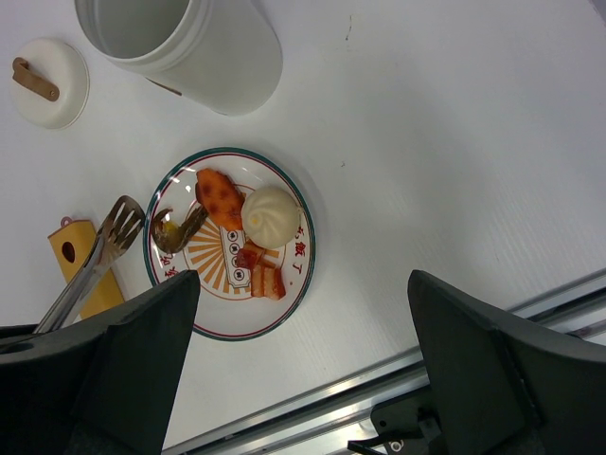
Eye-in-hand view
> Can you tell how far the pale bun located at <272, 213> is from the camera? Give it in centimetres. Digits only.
34.0
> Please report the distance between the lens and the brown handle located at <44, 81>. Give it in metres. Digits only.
0.429
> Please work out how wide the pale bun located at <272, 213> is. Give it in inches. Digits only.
2.3
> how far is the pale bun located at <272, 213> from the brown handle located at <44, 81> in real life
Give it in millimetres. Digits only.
332
